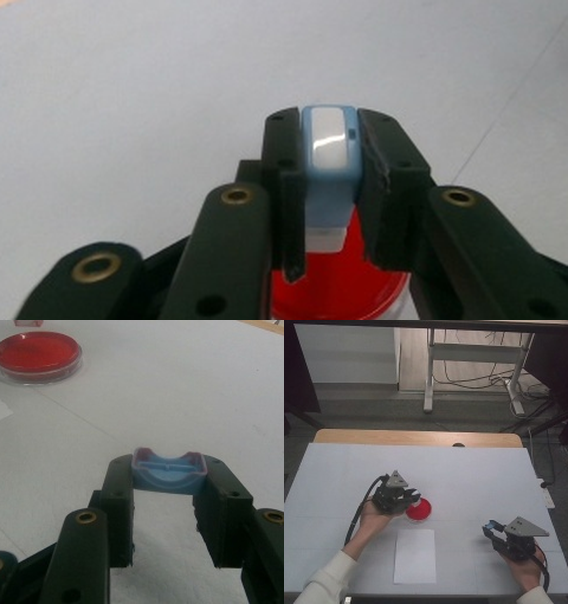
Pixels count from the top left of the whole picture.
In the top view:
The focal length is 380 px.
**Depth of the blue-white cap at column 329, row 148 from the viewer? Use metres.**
Depth: 0.102 m.

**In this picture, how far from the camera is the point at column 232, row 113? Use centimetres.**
21.3 cm or so.

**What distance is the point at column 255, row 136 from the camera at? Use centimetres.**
Maybe 20.4 cm.

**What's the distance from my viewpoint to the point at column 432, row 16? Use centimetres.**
It's roughly 26.8 cm from the lens.

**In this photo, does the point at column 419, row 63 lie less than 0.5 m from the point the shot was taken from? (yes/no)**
yes

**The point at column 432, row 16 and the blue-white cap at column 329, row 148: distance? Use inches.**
Around 8.5 in, point to point.

